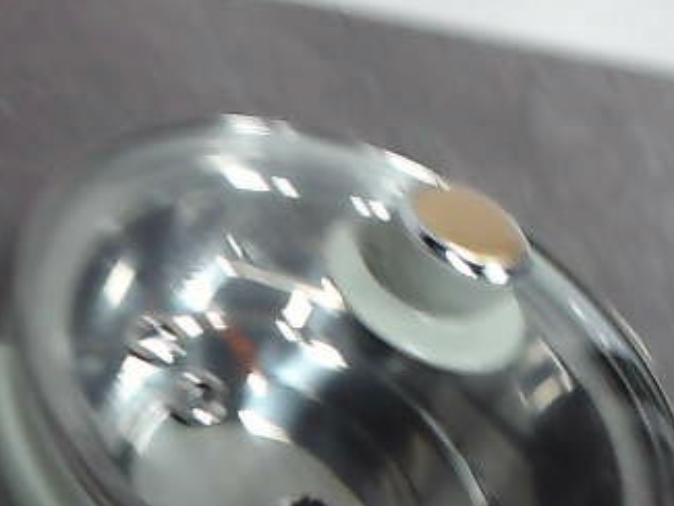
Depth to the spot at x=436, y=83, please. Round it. 83 cm
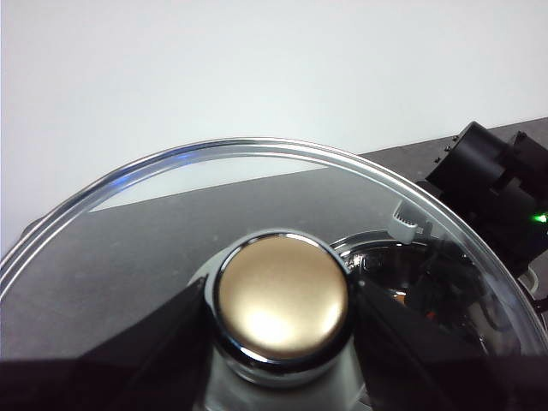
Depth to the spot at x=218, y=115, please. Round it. 79 cm
